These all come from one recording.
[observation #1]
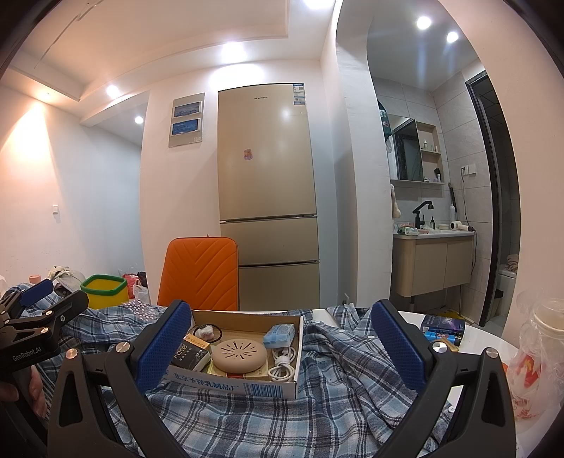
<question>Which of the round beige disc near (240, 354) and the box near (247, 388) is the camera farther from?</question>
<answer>The round beige disc</answer>
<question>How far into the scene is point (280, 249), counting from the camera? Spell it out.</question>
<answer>One hundred thirteen centimetres</answer>
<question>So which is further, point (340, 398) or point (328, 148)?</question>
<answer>Point (328, 148)</answer>
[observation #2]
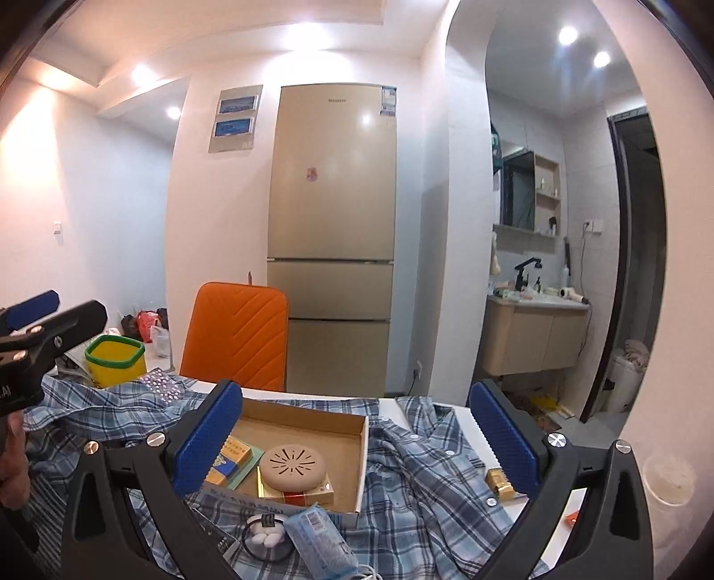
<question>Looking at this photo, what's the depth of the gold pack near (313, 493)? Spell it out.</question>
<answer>Twenty-five centimetres</answer>
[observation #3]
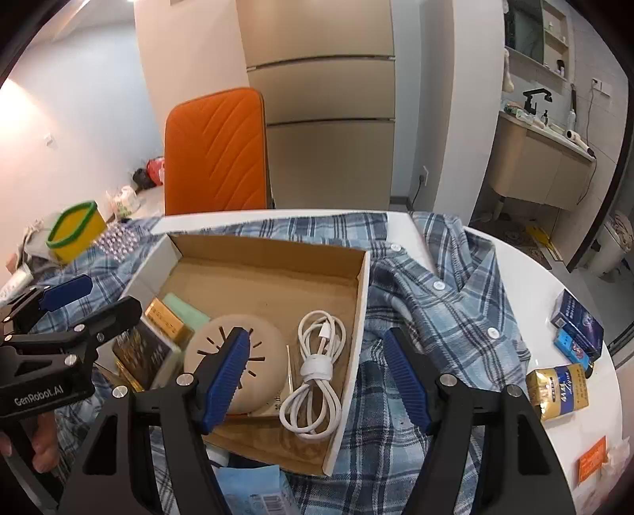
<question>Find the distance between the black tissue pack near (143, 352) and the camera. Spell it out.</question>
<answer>Fifteen centimetres</answer>
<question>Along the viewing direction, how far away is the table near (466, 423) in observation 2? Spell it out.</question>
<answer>Forty-three centimetres</answer>
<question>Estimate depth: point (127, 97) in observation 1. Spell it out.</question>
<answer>One hundred fifty-two centimetres</answer>
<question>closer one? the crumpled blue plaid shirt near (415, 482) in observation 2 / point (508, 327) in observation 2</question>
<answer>The crumpled blue plaid shirt near (415, 482) in observation 2</answer>
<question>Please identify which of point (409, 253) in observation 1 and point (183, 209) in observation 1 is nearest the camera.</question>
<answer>Point (409, 253) in observation 1</answer>
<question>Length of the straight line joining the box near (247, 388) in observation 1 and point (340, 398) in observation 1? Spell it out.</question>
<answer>Twelve centimetres</answer>
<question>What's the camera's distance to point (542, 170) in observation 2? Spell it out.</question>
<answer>One hundred forty-seven centimetres</answer>
